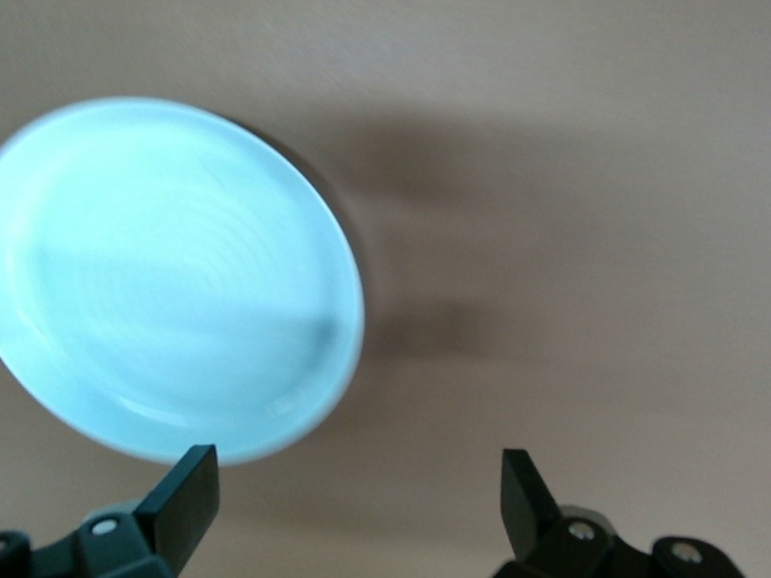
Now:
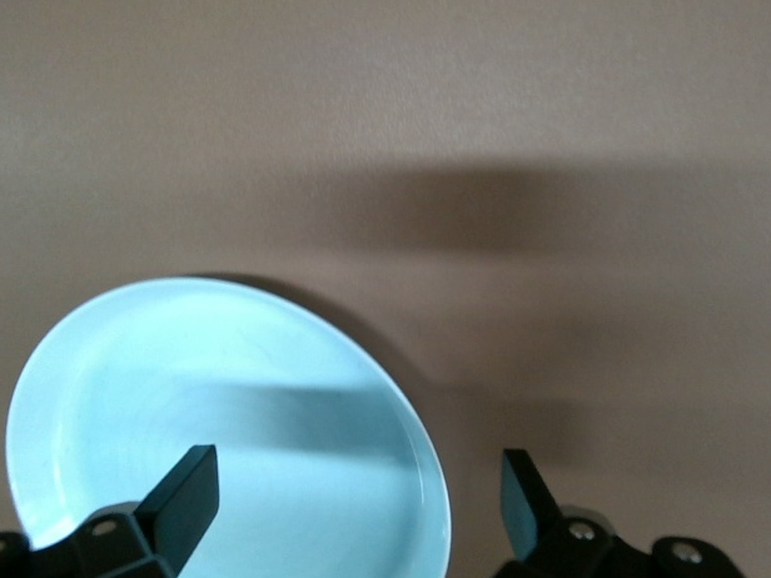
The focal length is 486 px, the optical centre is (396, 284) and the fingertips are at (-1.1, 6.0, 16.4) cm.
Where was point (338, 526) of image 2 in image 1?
[271, 326]
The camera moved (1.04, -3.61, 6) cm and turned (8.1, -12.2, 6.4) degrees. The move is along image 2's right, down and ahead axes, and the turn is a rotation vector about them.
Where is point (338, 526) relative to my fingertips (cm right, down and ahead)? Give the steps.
In image 1: (271, 326)
Lens distortion: small
With the camera's turn undone = (271, 326) rotated by (-8.1, 12.2, -6.4) degrees = (385, 402)
Parallax in y = 402 − 526 = -124 px
Pixels from centre = 402 − 284 = 118 px
Depth = (focal length × move down − pixels from centre × move ahead) ÷ parallax = (486 × (-3.61) − 118 × 6) ÷ (-124) = (-1754.46 − 708) ÷ (-124) = -2462.46 ÷ (-124) = 19.9 cm
Right of the camera = (x − centre x) × depth ÷ focal length = (338 − 396) × 19.9 ÷ 486 = -2.4 cm
Down from the camera = (y − centre y) × depth ÷ focal length = (526 − 284) × 19.9 ÷ 486 = 9.9 cm
From the fingertips = (right, down, depth) − fingertips = (-2.4, 9.9, 19.9) − (-1.1, 6.0, 16.4) = (-1.3, 3.9, 3.5) cm
Would closing now pinch that exact spot? no
